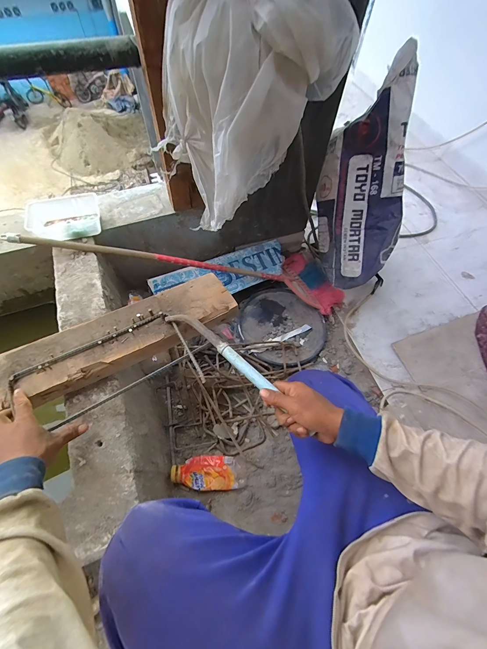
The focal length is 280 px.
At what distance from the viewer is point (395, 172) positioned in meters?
0.722

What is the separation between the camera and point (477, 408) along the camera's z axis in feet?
2.691

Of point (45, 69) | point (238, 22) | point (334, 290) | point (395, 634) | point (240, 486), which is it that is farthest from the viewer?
point (334, 290)

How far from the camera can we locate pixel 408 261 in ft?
3.719

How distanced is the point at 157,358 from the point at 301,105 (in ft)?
2.204

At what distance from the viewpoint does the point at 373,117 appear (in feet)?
2.189

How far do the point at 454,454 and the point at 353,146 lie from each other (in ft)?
2.351

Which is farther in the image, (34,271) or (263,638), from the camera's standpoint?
(34,271)

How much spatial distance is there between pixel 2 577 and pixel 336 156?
0.984 m

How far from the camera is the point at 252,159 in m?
0.515

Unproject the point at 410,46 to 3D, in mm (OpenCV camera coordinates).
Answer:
(355, -592, 601)

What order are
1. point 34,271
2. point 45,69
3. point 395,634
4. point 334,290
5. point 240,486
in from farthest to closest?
point 334,290
point 34,271
point 240,486
point 45,69
point 395,634

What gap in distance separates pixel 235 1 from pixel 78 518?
807 millimetres

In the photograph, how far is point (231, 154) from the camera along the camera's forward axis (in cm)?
48.7

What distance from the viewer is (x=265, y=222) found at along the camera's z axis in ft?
3.078

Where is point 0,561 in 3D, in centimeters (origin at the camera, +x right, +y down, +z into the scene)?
(-22.7, 22.2, 26.4)

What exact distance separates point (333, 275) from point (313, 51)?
539mm

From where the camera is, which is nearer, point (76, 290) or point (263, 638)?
point (263, 638)

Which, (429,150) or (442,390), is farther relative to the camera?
(429,150)

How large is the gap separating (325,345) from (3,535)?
832 millimetres

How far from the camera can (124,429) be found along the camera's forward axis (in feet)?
1.708

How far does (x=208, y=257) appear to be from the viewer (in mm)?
975

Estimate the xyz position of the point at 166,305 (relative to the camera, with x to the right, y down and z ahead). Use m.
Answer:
(-0.160, -0.038, 0.582)
